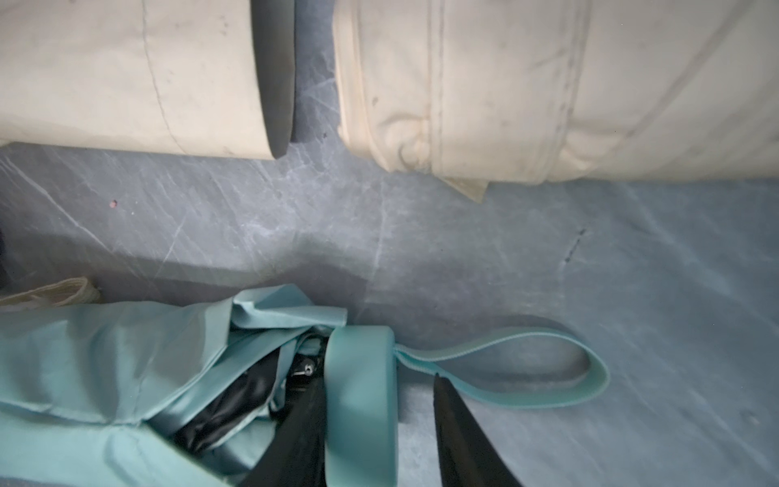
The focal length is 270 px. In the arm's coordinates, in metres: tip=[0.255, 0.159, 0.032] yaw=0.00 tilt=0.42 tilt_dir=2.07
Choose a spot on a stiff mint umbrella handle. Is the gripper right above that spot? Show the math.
Stiff mint umbrella handle: pixel (363, 400)
Going straight down, the gripper lands at: (383, 395)
Gap right in the picture ≈ -0.004 m
Gap up in the picture ≈ 0.006 m
Picture right, in the arm's axes = (cos(yaw), sin(yaw)) = (cos(0.00), sin(0.00)) = (1.000, 0.000)
Picture up, in the arm's axes = (-sin(yaw), cos(yaw)) = (0.000, 1.000)
Move = gap right × picture right + gap up × picture up = -0.004 × (1.000, 0.000) + 0.006 × (0.000, 1.000) = (-0.004, 0.006) m
Target = tip + move = (0.255, 0.159) + (-0.004, 0.006) = (0.251, 0.165) m
Length of the move = √((-0.004)² + 0.006²) = 0.007 m
Lined up (within 0.02 m)? 0.007 < 0.02, so yes
